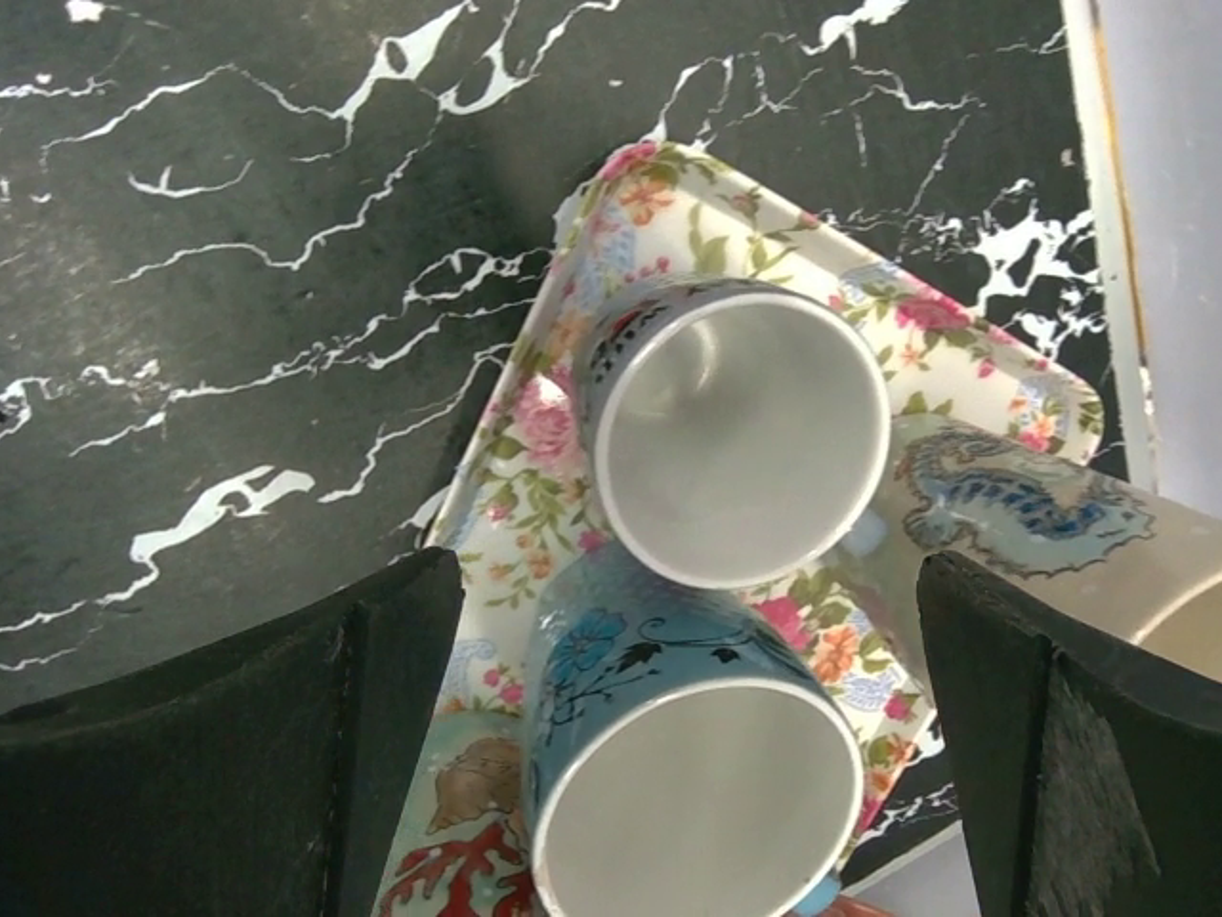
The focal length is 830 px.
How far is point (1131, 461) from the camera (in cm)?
35.4
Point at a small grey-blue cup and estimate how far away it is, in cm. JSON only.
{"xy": [694, 778], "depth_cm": 23.4}
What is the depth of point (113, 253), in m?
0.205
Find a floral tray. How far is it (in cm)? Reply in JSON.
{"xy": [673, 211], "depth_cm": 24.4}
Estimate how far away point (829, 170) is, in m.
0.259
